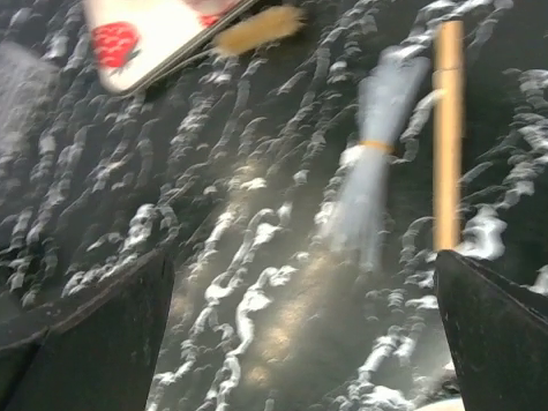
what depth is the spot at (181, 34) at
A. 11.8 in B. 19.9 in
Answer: B.
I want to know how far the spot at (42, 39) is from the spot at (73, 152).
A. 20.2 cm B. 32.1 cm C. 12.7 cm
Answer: A.
